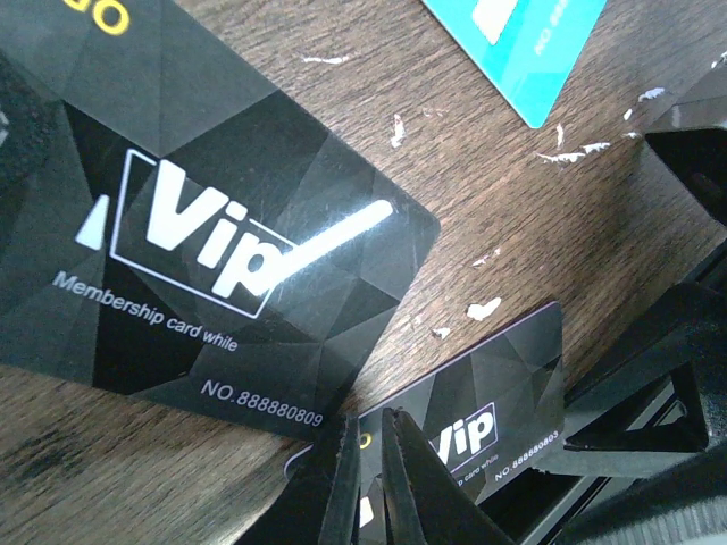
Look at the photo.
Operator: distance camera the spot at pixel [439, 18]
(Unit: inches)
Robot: 3.2 inches.
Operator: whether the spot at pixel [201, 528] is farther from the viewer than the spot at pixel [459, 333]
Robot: No.
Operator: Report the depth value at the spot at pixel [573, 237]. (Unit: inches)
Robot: 4.8 inches.
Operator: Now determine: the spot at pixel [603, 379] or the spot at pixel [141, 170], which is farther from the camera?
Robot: The spot at pixel [603, 379].
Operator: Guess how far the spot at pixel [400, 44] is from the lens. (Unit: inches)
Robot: 3.1 inches.
